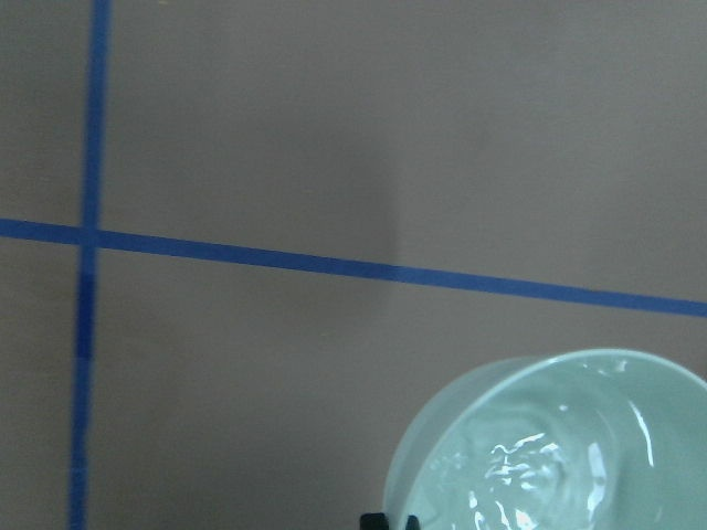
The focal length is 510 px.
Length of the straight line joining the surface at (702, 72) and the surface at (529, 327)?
0.197 meters
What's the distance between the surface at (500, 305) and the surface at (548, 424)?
0.124 meters
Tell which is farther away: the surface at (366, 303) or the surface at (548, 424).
the surface at (366, 303)
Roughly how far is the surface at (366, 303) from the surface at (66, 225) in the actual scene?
0.177 meters
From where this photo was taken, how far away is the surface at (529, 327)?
0.323 meters
